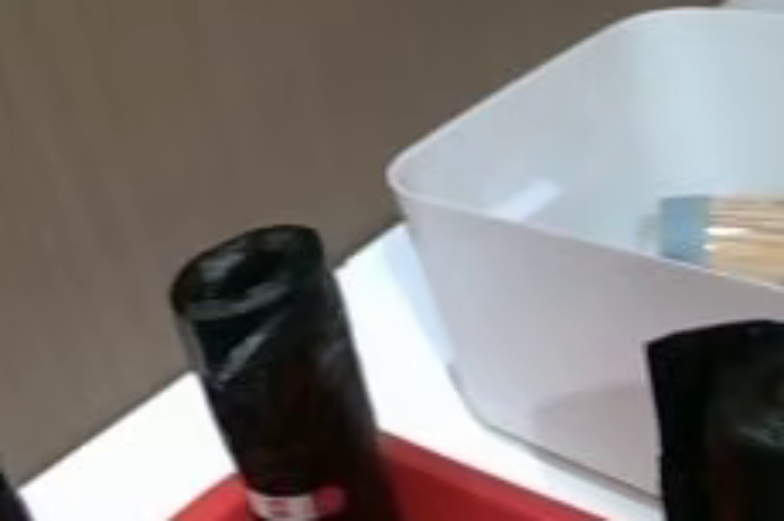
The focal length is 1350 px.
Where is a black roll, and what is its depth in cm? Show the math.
Location: (260, 311)
Opposite edges: (250, 494), (380, 452)
Size in pixels = √((380 − 250)² + (494 − 452)²) = 137 px
Actual size ≈ 4.0 cm
Distance from the camera = focal length × actual size ÷ size in pixels = 1350 × 4.0 ÷ 137 = 39.4 cm
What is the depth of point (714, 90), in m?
0.619
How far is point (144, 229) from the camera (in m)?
0.626
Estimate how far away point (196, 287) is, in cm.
37.2
